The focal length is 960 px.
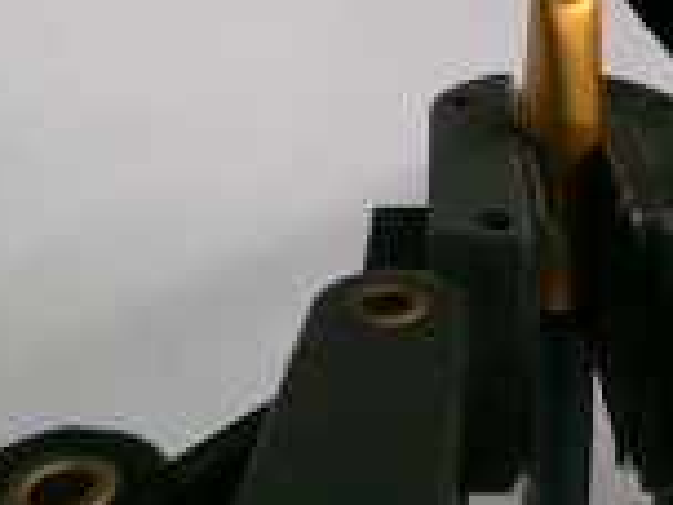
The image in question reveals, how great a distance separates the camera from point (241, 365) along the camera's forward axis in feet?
0.721

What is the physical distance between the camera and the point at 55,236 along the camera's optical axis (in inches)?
8.24

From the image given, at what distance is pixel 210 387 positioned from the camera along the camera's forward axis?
212 mm

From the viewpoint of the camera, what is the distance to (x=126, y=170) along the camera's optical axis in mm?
229

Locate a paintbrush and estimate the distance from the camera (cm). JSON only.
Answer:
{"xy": [564, 50], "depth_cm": 9.2}

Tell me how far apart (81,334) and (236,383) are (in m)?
0.035

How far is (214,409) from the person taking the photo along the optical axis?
0.210 meters

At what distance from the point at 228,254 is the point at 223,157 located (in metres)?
0.029

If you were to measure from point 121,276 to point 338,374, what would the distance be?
153 millimetres

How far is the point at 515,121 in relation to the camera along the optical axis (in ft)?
0.330

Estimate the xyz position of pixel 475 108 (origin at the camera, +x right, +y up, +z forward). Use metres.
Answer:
(0.015, 0.016, 0.104)

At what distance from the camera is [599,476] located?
0.877 ft

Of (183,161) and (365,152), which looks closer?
(183,161)

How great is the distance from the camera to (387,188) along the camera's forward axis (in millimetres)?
283

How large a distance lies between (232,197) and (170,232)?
2.3 cm

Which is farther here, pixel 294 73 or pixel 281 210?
pixel 294 73

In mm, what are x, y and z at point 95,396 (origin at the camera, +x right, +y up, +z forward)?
(-45, -27, 196)
